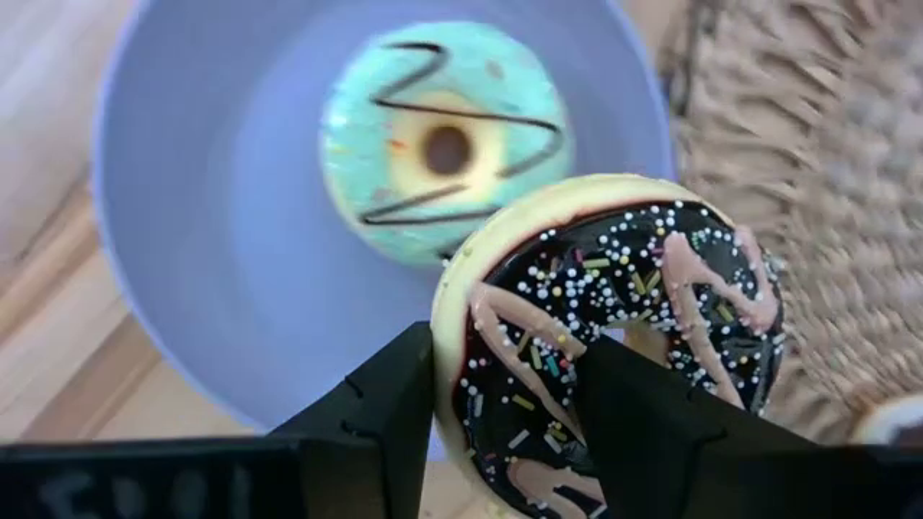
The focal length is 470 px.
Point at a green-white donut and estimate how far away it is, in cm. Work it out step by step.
Position in the image: (440, 144)
Edges: (334, 200), (538, 60)
Apparent size = sqrt((538 - 334)^2 + (200 - 60)^2) = 247 px
Real size ≈ 7.9 cm
Depth = focal length * real size / apparent size = 470 * 7.9 / 247 = 15.0 cm
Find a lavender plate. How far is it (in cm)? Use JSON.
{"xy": [189, 216], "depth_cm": 17.2}
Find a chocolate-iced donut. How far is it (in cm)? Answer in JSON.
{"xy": [620, 290], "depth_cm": 8.8}
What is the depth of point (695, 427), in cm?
6.2
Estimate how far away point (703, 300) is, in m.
0.092
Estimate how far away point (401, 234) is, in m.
0.152
